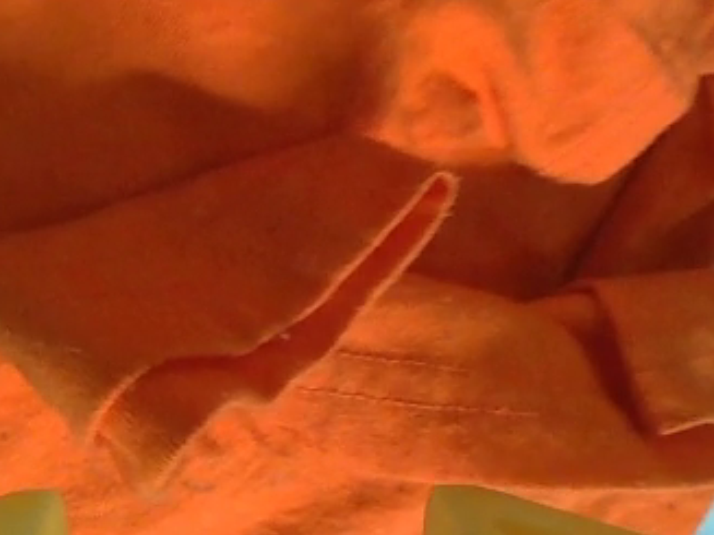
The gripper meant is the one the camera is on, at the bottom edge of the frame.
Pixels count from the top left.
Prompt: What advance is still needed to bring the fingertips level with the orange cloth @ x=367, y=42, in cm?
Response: 5.8 centimetres

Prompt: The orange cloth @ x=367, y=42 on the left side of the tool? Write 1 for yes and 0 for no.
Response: 0

